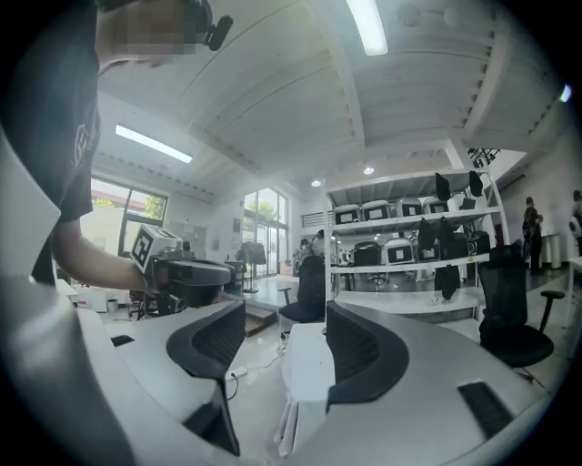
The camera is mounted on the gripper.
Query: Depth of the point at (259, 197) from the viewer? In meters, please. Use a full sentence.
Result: The estimated depth of the point at (259, 197) from the camera is 5.357 m.
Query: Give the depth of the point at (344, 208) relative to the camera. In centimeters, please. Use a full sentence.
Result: The point at (344, 208) sits 144.0 cm from the camera.
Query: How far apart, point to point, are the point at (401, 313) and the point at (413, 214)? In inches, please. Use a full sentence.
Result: The point at (401, 313) and the point at (413, 214) are 38.6 in apart.
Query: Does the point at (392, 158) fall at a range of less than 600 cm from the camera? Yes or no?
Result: Yes
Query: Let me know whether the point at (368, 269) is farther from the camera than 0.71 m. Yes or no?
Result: Yes
